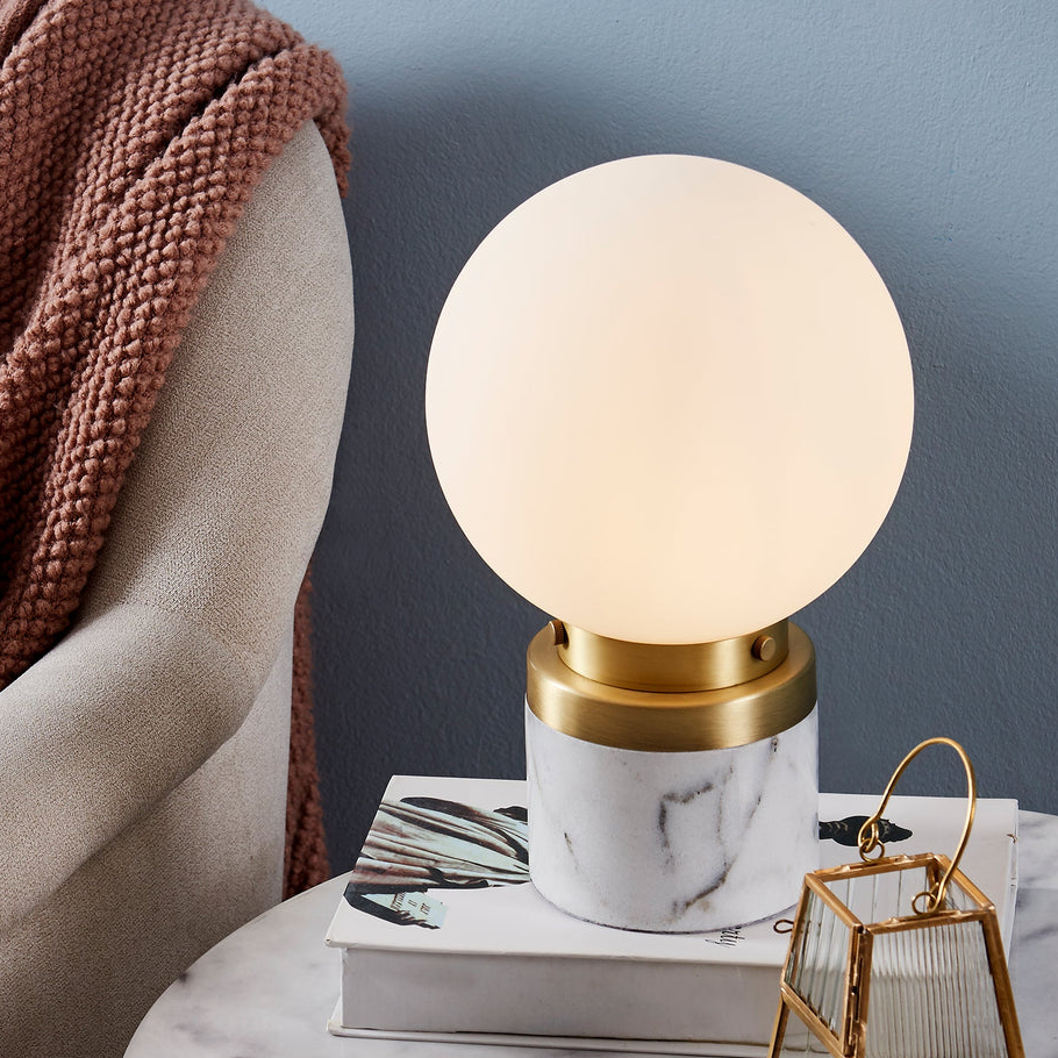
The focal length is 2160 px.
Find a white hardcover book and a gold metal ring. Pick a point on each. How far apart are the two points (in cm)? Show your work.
White hardcover book: at (563, 967), depth ≈ 89.4 cm
Gold metal ring: at (873, 842), depth ≈ 86.9 cm
Gap across the image ≈ 13.6 cm
Depth gap = 89.4 − 86.9 = 2.5 cm
Distance = √(gap across the image² + depth gap²) = √(13.6² + 2.5²) = 13.8 cm
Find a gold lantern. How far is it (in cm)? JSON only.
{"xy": [898, 1023], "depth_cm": 81.7}
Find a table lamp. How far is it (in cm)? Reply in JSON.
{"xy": [672, 513], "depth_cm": 82.1}
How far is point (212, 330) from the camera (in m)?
1.10
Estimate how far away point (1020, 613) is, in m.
1.26
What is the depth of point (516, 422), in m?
0.83
